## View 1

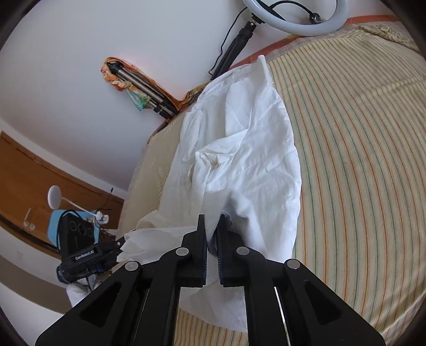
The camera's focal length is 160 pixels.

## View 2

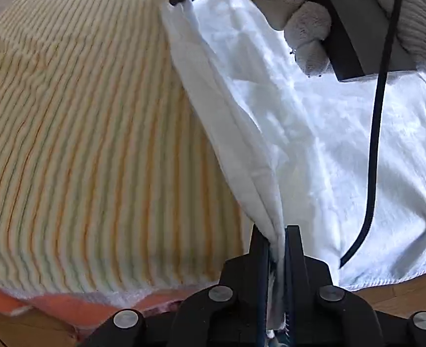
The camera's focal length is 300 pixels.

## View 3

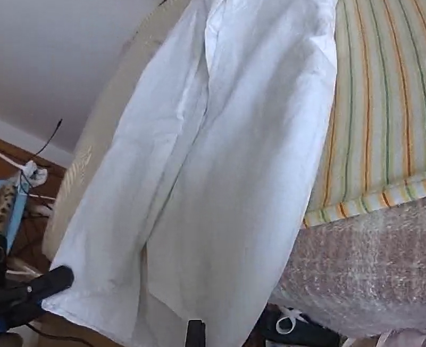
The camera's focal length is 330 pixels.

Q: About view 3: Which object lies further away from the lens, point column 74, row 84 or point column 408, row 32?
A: Point column 74, row 84.
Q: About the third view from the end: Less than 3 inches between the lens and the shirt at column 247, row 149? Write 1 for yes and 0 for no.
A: 0
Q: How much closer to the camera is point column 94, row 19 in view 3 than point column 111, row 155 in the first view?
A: 5.2 inches.
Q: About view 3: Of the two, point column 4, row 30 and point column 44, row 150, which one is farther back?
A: Point column 44, row 150.
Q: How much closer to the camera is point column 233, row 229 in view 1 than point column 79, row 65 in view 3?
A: 35.3 inches.
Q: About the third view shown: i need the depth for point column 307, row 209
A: About 5.4 inches.
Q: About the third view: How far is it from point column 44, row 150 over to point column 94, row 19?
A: About 42.9 inches.
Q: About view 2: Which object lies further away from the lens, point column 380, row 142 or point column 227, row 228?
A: Point column 380, row 142.
